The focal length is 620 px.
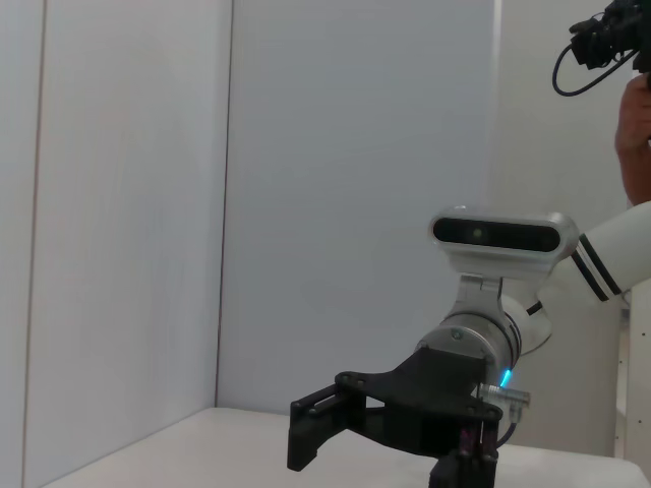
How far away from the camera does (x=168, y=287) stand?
2.639ft

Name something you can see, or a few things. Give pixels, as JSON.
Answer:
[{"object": "dark cable", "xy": [554, 78]}]

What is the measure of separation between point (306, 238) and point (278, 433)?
277 millimetres

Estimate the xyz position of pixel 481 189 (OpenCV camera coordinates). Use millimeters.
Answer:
(217, -76, 828)

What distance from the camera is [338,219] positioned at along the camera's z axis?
0.895m

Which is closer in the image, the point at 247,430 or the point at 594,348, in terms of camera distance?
the point at 247,430

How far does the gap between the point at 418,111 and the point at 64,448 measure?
601 mm

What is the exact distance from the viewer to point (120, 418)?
713 millimetres

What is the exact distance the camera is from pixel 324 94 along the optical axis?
909 millimetres

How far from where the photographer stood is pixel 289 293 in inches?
36.05

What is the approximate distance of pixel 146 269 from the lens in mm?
758

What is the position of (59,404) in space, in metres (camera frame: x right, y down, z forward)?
(-0.254, 0.155, 0.614)

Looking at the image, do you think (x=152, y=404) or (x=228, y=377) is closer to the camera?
(x=152, y=404)

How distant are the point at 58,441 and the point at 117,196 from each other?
26.5 centimetres

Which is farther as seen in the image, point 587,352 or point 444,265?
point 587,352

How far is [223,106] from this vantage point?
0.954 metres

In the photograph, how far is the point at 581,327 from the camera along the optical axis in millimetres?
1704

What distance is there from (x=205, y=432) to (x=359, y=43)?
578 millimetres
